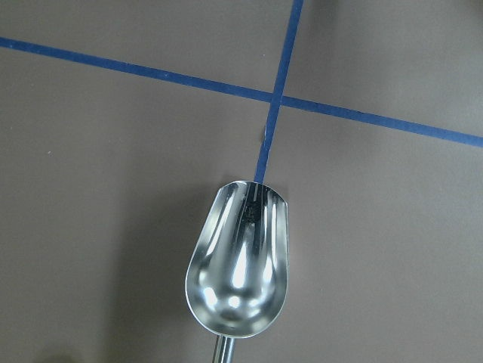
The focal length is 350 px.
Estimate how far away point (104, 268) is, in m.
0.374
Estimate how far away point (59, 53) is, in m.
0.369
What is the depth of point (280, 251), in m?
0.351
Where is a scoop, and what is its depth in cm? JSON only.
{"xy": [235, 286], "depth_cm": 34.0}
